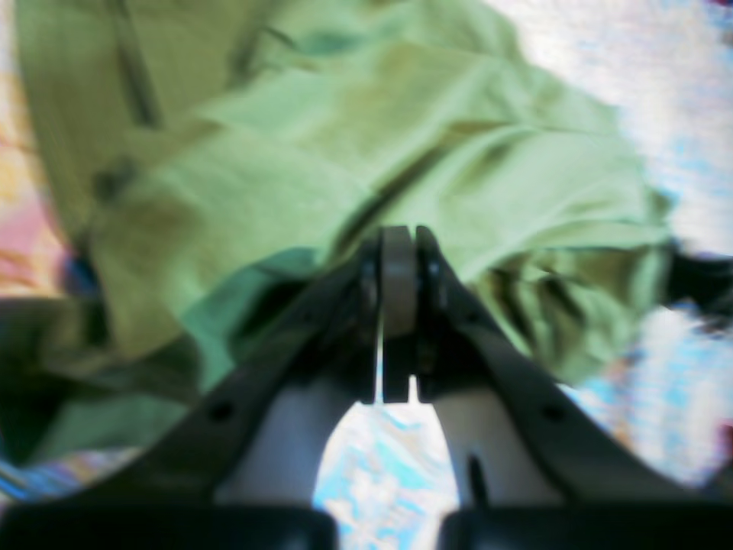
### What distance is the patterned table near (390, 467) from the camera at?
approx. 243 mm

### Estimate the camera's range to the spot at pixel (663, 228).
approx. 285 mm

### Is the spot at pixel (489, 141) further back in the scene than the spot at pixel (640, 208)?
no

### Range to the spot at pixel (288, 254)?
approx. 139 mm

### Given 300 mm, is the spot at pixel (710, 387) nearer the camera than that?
no

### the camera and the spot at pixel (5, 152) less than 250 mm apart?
yes

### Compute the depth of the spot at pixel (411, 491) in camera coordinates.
approx. 250 mm

